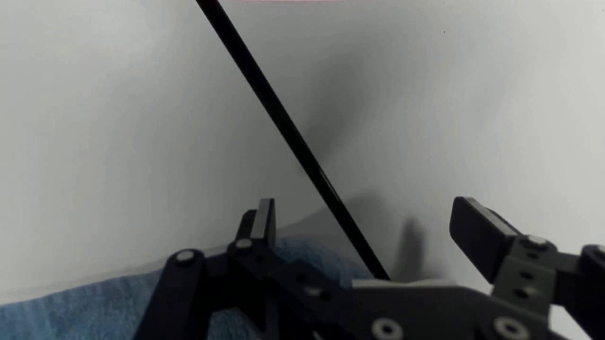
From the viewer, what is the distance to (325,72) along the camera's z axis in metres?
0.187

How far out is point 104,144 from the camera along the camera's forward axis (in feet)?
0.525

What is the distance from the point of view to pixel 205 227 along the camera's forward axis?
0.565ft

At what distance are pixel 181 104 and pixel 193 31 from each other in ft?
0.127

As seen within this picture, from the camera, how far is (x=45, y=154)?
0.154 metres

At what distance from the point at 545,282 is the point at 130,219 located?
17.0 centimetres

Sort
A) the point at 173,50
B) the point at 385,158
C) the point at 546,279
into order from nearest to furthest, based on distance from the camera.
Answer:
the point at 546,279 < the point at 173,50 < the point at 385,158

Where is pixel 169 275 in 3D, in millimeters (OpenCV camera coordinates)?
(-39, 32, 98)

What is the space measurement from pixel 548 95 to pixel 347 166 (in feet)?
0.517

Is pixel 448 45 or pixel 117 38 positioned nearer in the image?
pixel 117 38

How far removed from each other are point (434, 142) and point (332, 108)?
71 millimetres

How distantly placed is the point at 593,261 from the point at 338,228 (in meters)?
0.112

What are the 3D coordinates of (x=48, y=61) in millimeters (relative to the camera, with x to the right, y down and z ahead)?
(-118, -52, 154)

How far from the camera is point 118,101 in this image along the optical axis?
161 millimetres

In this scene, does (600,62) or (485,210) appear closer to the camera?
(485,210)

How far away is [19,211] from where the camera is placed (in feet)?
0.500

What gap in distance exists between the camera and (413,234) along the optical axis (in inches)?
7.96

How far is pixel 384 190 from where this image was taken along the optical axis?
197 mm

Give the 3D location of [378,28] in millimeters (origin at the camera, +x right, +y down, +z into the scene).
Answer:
(48, -85, 194)

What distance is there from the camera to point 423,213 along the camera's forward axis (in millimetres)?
204

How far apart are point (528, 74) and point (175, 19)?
0.227 metres

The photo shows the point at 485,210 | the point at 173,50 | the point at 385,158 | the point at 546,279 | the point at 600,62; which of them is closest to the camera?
the point at 546,279
